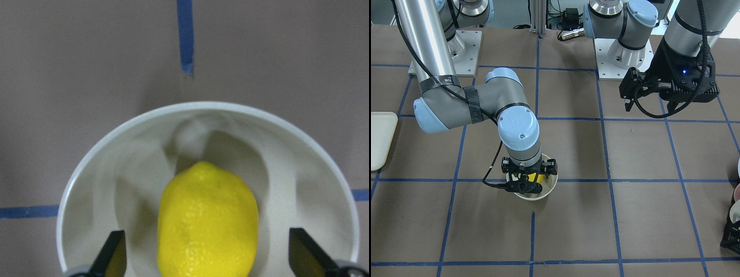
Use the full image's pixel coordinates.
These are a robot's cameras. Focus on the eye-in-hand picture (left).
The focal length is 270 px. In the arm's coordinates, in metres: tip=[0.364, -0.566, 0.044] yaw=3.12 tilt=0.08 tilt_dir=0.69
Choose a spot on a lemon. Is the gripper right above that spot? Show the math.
Lemon: at (208, 225)
Where the gripper would land: (205, 235)
Offset right in the image ≈ 0.002 m
Offset up in the image ≈ 0.012 m
Image right, in the arm's axes = (cos(yaw), sin(yaw)) = (cos(3.12), sin(3.12)) = (-1.000, 0.022)
Image up, in the arm's axes = (-sin(yaw), cos(yaw)) = (-0.022, -1.000)
Move = offset right × image right + offset up × image up = 0.002 × (-1.000, 0.022) + 0.012 × (-0.022, -1.000) = (-0.002, -0.012) m
New position = tip + move = (0.364, -0.566) + (-0.002, -0.012) = (0.362, -0.578) m
Length of the move = √((-0.002)² + (-0.012)²) = 0.012 m
Lined up (within 0.02 m)? 0.012 < 0.02, so yes
